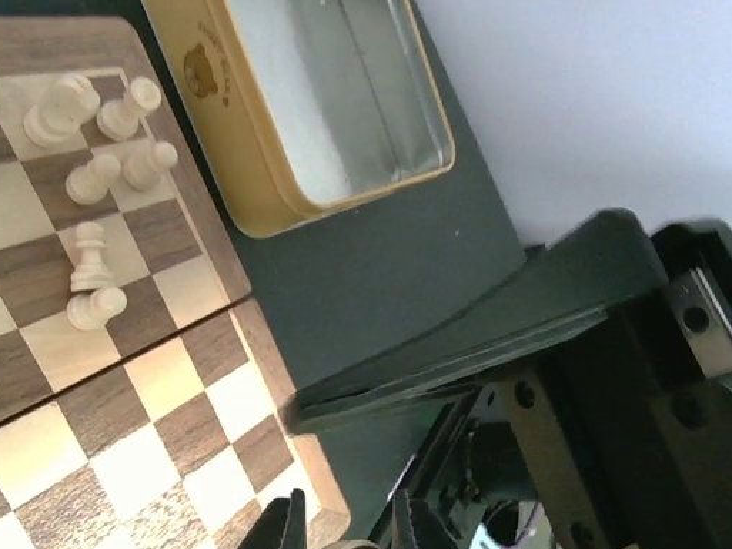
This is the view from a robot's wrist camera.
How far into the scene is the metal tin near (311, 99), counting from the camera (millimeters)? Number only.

393

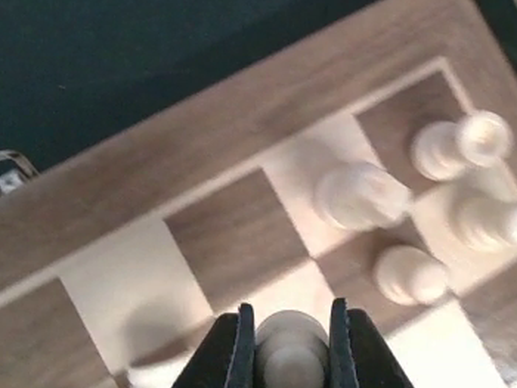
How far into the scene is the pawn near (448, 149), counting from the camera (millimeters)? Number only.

151

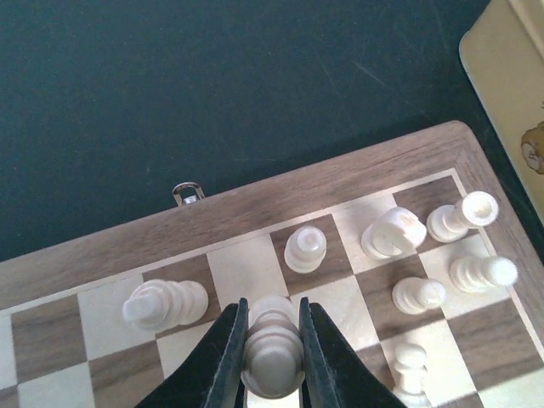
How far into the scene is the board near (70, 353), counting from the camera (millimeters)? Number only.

144

